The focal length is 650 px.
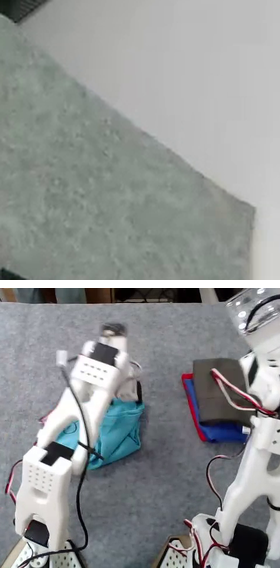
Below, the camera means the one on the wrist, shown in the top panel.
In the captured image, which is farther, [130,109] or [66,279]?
[130,109]

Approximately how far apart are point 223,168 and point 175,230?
163mm

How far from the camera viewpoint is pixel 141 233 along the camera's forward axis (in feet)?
1.678

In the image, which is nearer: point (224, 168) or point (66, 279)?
point (66, 279)

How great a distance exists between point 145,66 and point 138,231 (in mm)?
411

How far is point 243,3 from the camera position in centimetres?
80.5

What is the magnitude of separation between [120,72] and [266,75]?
0.257 m

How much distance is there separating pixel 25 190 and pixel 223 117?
34.1 cm

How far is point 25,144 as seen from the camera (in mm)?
454

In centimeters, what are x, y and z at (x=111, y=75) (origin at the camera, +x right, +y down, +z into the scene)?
(-4.1, -9.1, 93.4)

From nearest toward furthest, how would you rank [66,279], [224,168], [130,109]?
[66,279] < [224,168] < [130,109]

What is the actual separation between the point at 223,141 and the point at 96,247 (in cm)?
27.9

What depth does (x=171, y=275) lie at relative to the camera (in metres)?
0.520

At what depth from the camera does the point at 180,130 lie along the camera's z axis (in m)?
0.771

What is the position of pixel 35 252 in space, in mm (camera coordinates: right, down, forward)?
(-69, 74, 425)

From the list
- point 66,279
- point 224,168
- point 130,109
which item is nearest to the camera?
point 66,279

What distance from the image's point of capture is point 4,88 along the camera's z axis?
0.460 metres

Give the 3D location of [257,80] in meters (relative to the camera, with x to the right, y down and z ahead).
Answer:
(0.121, -0.060, 0.723)

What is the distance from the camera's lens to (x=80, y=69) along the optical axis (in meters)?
1.003

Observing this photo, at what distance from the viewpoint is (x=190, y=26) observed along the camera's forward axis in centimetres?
85.7

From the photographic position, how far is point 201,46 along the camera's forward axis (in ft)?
2.690

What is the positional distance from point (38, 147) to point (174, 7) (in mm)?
490

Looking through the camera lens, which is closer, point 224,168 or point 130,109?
point 224,168
